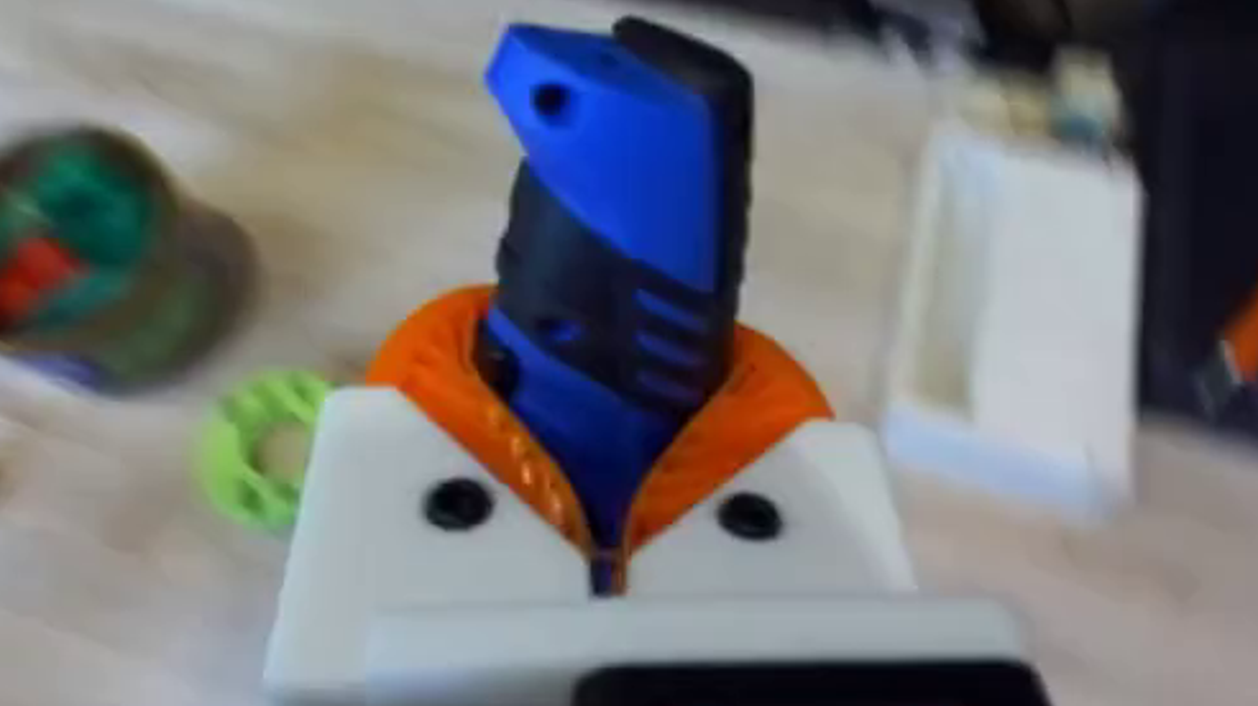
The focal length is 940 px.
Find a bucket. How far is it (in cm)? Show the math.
Location: (141, 267)
Edges: (8, 355), (165, 170)
Apparent size = sqrt((165 - 8)**2 + (355 - 170)**2) = 243 px
Physical size ~ 12.7 cm
Distance = focal length * physical size / apparent size = 940 * 12.7 / 243 = 49.1 cm
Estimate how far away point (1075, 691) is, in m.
0.475
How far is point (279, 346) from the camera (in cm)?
57.4
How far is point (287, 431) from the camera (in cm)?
54.2
